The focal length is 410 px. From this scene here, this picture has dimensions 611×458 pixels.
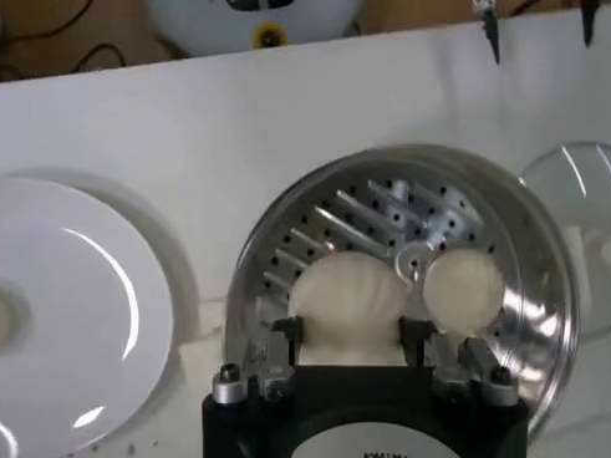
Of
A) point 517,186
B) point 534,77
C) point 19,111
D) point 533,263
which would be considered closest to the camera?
point 517,186

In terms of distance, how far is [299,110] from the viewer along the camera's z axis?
0.517 metres

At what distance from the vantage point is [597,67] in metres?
0.567

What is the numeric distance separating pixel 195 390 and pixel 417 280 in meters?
0.217

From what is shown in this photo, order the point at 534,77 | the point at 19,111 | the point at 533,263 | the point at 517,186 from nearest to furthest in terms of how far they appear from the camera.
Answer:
the point at 517,186
the point at 533,263
the point at 19,111
the point at 534,77

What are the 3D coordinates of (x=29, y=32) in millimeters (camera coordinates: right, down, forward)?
(-737, -524, 1152)

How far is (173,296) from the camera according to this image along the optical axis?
1.688 feet

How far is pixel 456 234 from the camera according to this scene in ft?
1.274

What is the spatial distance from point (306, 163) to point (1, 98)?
1.134ft

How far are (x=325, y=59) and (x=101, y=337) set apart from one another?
0.433 m

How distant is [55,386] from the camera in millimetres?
500

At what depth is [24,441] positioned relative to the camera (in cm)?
49.9

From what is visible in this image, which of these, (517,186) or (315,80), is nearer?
(517,186)

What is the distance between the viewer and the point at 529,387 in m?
0.362

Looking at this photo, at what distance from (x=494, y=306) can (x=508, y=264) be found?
6.7 cm

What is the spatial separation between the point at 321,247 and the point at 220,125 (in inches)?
8.82

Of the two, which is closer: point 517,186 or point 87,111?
point 517,186

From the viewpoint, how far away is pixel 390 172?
0.375 m

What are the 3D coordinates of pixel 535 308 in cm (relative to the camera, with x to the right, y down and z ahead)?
(22.0, 7.5, 37.7)

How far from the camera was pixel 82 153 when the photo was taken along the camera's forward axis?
49.1 centimetres

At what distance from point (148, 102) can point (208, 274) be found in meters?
0.215

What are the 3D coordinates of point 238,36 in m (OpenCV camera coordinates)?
(-0.156, -0.449, 0.979)
